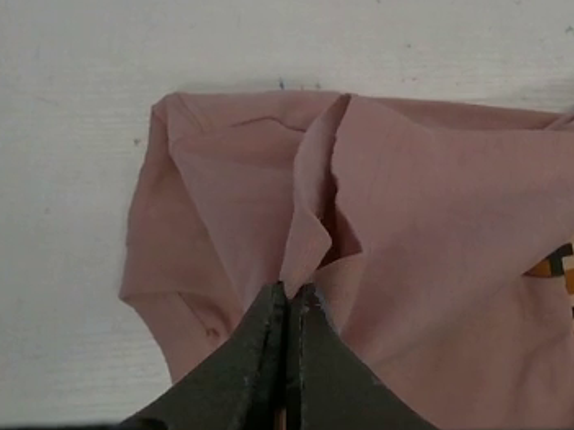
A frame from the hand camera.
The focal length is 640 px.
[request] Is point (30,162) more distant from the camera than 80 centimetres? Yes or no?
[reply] no
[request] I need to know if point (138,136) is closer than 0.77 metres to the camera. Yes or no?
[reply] yes
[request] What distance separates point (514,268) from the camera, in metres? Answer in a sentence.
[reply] Point (514,268) is at a depth of 0.276 metres.
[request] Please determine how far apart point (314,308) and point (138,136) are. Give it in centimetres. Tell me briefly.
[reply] Straight-line distance, point (314,308) to point (138,136): 22.2 centimetres.
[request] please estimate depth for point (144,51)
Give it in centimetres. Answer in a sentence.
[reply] Point (144,51) is at a depth of 32.2 centimetres.
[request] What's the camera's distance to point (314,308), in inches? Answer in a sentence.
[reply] In this image, the depth of point (314,308) is roughly 5.0 inches.
